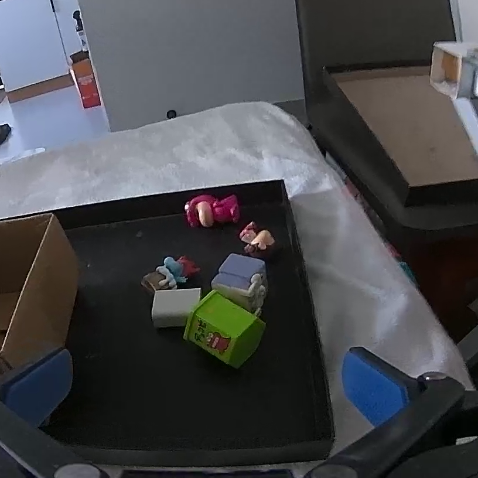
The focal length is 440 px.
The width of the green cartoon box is 6 centimetres.
